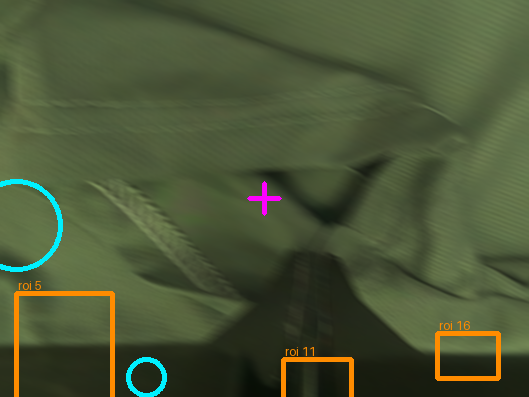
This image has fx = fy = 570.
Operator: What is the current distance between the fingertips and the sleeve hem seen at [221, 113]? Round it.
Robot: 5 cm
